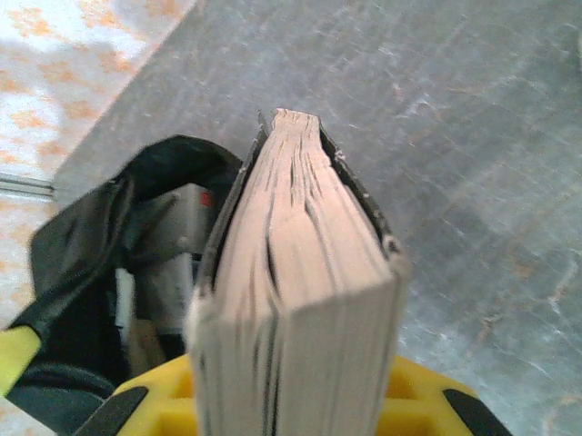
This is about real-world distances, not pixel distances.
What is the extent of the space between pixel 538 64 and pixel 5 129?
85.4cm

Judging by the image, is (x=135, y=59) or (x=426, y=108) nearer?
(x=426, y=108)

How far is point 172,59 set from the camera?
574 mm

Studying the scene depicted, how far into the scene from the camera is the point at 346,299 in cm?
5.2

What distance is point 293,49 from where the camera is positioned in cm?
42.0

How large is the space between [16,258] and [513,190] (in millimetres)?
922

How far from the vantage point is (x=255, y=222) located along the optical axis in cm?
6.5

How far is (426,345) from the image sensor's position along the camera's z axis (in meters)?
0.295

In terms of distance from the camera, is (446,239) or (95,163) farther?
(95,163)

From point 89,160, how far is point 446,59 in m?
0.678

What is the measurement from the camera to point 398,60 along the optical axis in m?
0.339

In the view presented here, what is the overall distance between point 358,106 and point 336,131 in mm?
33

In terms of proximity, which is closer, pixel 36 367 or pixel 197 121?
pixel 36 367

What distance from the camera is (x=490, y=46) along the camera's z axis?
11.47 inches

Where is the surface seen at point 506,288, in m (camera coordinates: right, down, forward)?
(0.160, 0.055, 0.266)

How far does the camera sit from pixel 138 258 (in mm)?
340

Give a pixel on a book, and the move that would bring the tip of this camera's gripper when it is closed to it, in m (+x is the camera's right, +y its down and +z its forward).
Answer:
[309, 254], offset (0.002, -0.029, -0.035)

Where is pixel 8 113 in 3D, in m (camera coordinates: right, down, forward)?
(-0.527, -0.188, 0.648)
